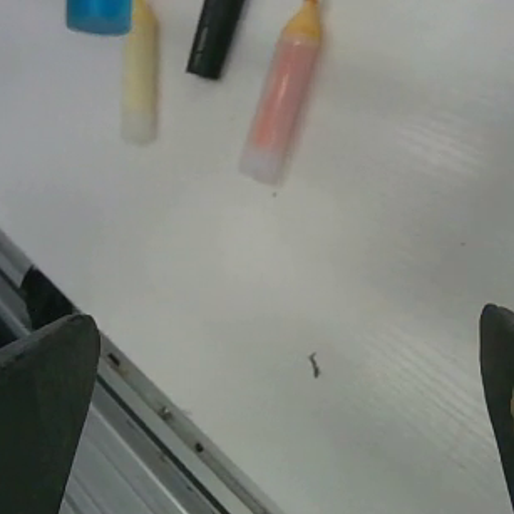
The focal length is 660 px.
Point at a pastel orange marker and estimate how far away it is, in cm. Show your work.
Pixel: (297, 51)
Edges: (267, 79), (307, 92)
Apparent size = sqrt((307 - 267)^2 + (92 - 79)^2) = 42 px
True size: about 2.2 cm
Distance = focal length * true size / apparent size = 660 * 2.2 / 42 = 34.6 cm
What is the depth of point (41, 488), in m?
0.116
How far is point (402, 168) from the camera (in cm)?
30.5
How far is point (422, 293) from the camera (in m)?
0.289
